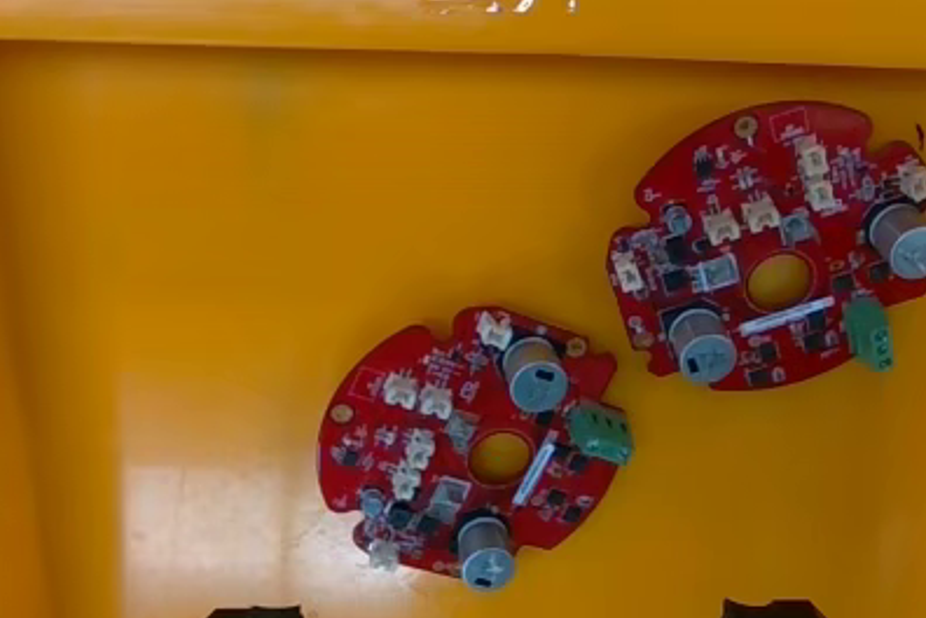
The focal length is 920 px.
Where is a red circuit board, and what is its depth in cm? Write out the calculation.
Pixel: (740, 193)
Opposite edges: (611, 245), (871, 245)
Size in the image = 871 − 611 = 260 px
Real size ≈ 7.4 cm
Depth = focal length × real size ÷ size in the image = 920 × 7.4 ÷ 260 = 26.2 cm
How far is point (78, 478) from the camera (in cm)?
28.6
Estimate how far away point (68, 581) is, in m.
0.297
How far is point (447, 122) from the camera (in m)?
0.254
